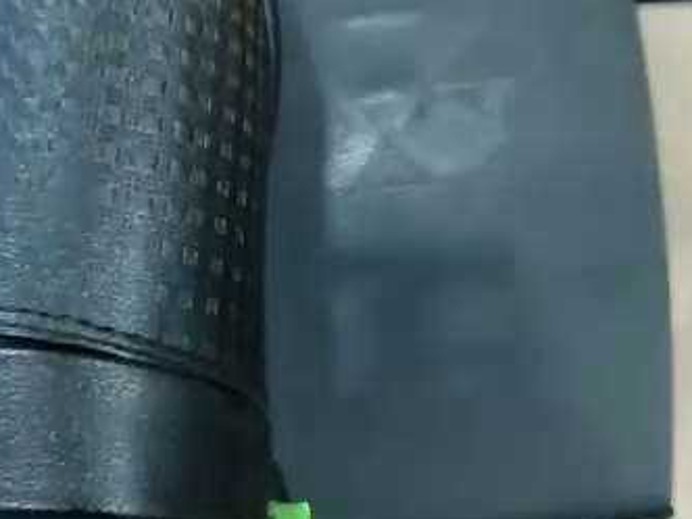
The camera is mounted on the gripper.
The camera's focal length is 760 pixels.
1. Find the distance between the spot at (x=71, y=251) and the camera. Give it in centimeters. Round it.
9 centimeters
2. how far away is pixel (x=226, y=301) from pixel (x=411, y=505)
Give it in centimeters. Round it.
20 centimeters
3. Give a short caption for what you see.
Textured black object beside a smooth grey panel
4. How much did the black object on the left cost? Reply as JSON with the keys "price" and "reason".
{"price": null, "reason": "I can't tell the price from the photo."}
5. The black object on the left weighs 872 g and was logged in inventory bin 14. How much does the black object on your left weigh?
It weighs 872 g.
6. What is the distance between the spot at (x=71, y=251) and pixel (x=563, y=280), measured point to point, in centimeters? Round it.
22 centimeters
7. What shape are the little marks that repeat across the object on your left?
They are small squares or rectangles.
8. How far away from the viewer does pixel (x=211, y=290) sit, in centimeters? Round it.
11 centimeters
